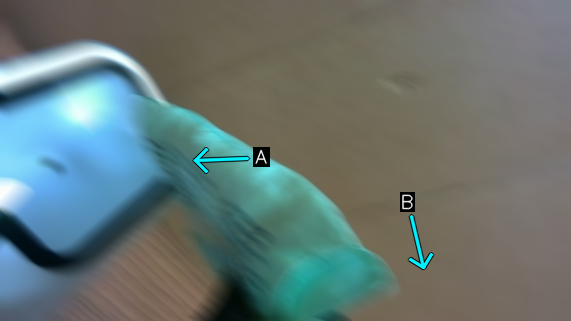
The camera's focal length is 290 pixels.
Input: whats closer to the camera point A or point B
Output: I'd say point A.
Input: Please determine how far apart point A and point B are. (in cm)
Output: I'd say 26.6 centimeters.
